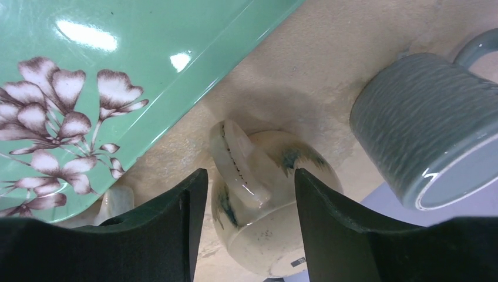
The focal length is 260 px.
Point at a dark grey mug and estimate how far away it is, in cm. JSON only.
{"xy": [424, 117], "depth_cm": 16.1}
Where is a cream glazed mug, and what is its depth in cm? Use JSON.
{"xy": [258, 160], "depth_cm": 15.7}
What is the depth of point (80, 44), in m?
0.12
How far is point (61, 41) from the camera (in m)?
0.12
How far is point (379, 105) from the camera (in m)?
0.19
